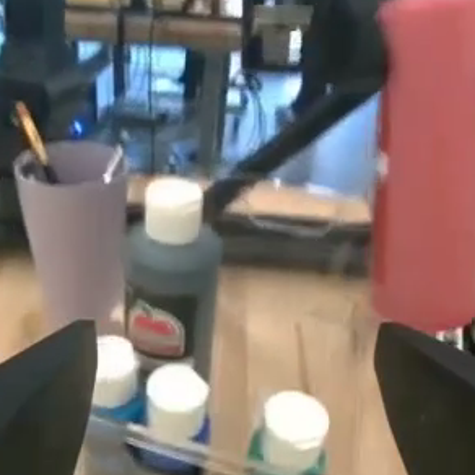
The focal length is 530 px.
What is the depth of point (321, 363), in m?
0.394
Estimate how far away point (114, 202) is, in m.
0.353
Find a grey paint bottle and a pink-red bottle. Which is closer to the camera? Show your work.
Grey paint bottle: at (173, 264), depth ≈ 24.1 cm
Pink-red bottle: at (443, 18), depth ≈ 17.4 cm
Compare the depths: 17.4 < 24.1
Answer: pink-red bottle
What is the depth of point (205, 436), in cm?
22.9
